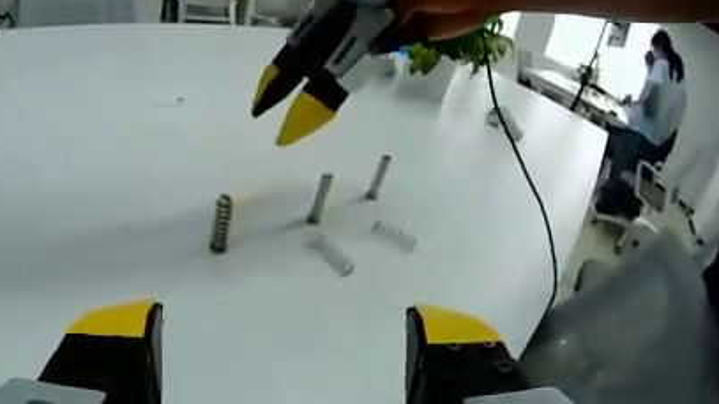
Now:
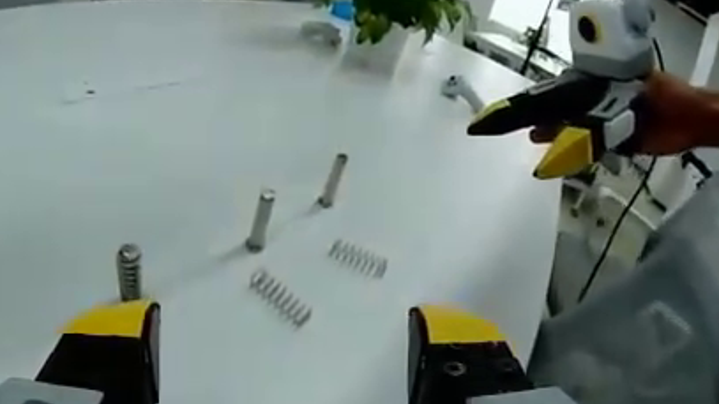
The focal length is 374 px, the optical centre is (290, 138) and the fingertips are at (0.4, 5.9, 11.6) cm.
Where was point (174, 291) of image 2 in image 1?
[247, 244]
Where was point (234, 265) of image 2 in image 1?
[294, 233]
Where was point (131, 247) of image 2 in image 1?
[226, 197]
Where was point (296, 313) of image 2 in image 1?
[342, 266]
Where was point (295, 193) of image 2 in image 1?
[346, 185]
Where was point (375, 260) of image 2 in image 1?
[407, 238]
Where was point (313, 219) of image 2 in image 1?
[360, 206]
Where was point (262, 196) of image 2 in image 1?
[324, 175]
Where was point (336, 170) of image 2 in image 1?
[381, 169]
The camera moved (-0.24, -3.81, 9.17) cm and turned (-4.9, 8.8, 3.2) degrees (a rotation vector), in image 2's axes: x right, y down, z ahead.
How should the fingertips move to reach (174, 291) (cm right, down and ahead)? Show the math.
Same point in image 1: (247, 244)
Lens distortion: too large to triangulate
Estimated depth: about 24.3 cm
Right of the camera: about -8.3 cm
Down from the camera: about 11.0 cm
From the fingertips = (right, down, depth) - fingertips = (-8.3, 11.0, 24.3) - (0.4, 5.9, 11.6) = (-8.7, 5.1, 12.7) cm
Would the fingertips close on that exact spot? no
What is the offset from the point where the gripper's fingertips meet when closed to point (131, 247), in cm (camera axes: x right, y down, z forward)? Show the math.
Same point in image 1: (226, 197)
Lens distortion: too large to triangulate
Estimated depth: about 19.9 cm
Right of the camera: about -9.3 cm
Down from the camera: about 6.4 cm
From the fingertips = (right, down, depth) - fingertips = (-9.3, 6.4, 19.9) - (0.4, 5.9, 11.6) = (-9.7, 0.5, 8.3) cm
Would the fingertips close on that exact spot? no
